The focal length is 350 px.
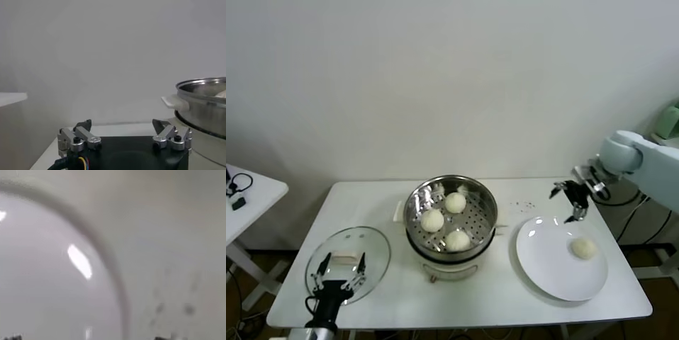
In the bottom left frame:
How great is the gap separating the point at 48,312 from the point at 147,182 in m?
0.211

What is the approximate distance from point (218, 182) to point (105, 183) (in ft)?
0.531

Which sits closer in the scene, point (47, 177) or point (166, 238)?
point (47, 177)

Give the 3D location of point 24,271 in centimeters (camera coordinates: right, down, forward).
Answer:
(-10.2, 1.9, 39.8)

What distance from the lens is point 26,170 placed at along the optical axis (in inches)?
16.41

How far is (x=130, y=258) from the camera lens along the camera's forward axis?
0.449 meters

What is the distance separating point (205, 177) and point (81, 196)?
6.98 inches

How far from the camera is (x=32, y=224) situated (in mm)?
395

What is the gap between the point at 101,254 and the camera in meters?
0.435

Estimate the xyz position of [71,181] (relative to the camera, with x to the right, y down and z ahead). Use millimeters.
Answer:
(-52, -91, 434)

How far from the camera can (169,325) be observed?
457mm

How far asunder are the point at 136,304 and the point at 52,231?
140mm

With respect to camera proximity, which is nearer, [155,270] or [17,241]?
[17,241]

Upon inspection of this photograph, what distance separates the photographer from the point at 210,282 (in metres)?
0.482

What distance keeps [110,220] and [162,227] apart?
0.233ft

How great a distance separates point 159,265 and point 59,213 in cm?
14.4

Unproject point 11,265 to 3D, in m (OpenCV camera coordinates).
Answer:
(-0.117, 0.012, 0.394)

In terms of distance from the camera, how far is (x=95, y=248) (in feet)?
1.423

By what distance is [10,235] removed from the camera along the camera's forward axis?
0.391m

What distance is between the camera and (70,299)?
41.1 cm
